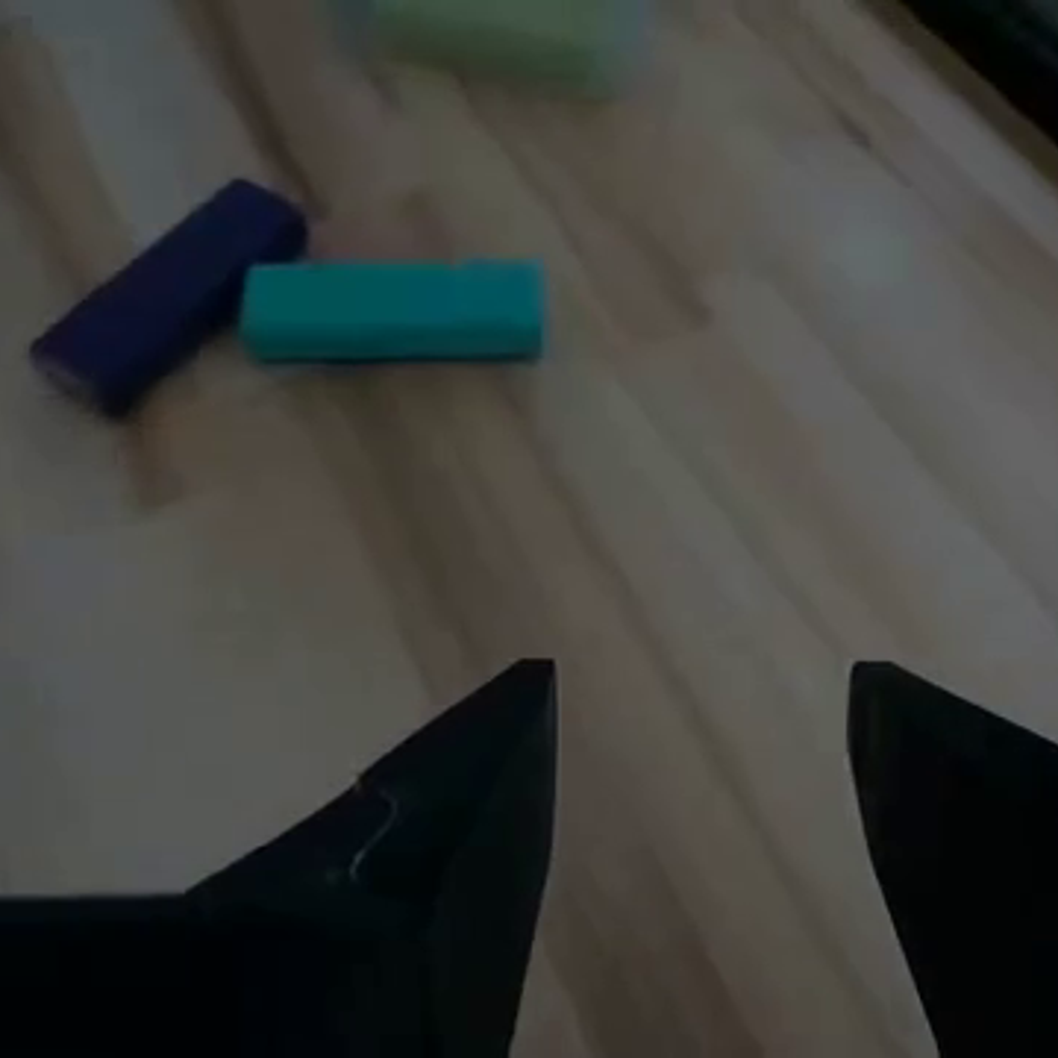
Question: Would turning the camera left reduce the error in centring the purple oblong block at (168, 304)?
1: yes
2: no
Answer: 1

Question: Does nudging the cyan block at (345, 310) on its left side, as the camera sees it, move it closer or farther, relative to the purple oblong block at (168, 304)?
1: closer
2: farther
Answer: 2

